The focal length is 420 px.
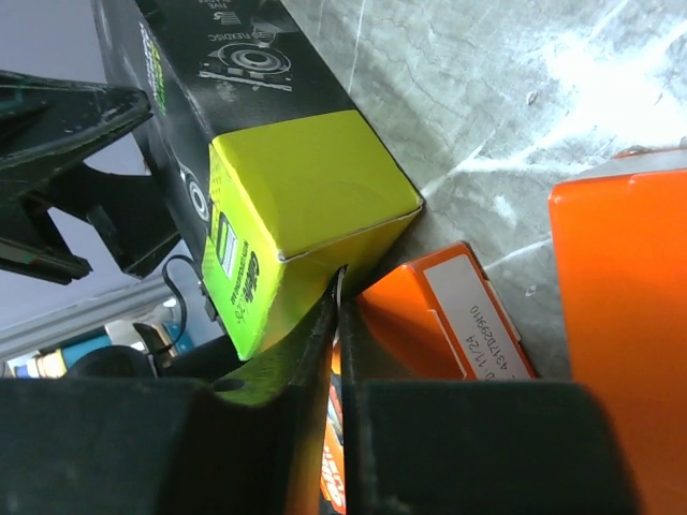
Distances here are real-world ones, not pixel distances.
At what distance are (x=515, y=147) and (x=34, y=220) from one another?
24.5 cm

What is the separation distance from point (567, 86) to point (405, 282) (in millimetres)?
63

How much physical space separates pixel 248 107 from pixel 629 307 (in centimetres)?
11.7

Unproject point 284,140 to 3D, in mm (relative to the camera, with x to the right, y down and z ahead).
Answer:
(-21, -36, 132)

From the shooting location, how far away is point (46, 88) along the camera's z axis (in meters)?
0.162

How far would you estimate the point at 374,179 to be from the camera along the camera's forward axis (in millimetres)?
134

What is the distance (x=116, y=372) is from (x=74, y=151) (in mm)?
204

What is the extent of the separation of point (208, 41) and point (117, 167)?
41.7cm

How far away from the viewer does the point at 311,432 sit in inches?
3.41

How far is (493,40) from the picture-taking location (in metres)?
0.100

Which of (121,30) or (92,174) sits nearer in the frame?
(121,30)

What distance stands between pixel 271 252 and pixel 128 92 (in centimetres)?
10.2

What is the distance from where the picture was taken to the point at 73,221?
508 millimetres

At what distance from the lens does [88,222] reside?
0.257m

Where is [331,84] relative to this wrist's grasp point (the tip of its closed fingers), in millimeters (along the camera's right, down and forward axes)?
(-2, -80, 1)

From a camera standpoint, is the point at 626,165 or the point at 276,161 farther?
the point at 276,161

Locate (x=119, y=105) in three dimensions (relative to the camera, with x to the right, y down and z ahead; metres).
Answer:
(-0.090, -0.058, 0.162)

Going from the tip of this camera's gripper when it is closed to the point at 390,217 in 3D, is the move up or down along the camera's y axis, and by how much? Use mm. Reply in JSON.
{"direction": "up", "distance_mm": 30}

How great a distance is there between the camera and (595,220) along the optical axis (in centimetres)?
7.1

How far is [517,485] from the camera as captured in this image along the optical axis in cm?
2.9

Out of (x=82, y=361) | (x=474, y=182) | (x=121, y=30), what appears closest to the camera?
(x=474, y=182)

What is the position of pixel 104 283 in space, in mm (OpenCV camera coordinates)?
(-366, 42, 619)

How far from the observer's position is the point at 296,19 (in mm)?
163

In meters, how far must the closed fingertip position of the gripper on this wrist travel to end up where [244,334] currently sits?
0.047

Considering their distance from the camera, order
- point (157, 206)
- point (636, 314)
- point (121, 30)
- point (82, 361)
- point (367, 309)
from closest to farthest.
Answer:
point (636, 314) → point (367, 309) → point (121, 30) → point (157, 206) → point (82, 361)

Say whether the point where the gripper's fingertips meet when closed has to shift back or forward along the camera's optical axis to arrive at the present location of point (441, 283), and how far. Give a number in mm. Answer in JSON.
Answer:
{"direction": "back", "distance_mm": 28}

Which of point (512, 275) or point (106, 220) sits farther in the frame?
point (106, 220)
